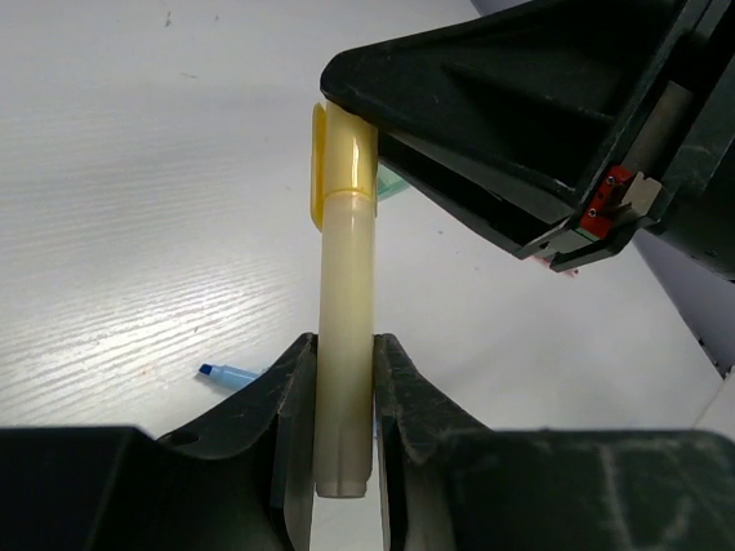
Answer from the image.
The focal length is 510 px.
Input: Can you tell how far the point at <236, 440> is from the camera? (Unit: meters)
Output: ~0.072 m
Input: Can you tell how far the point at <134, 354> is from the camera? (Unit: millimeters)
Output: ~261 mm
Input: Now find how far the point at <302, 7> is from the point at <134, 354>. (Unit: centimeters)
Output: ~37.1 cm
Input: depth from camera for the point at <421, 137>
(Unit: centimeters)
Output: ~13.9 cm
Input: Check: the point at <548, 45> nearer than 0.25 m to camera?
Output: yep
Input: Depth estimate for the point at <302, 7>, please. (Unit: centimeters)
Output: ~47.9 cm
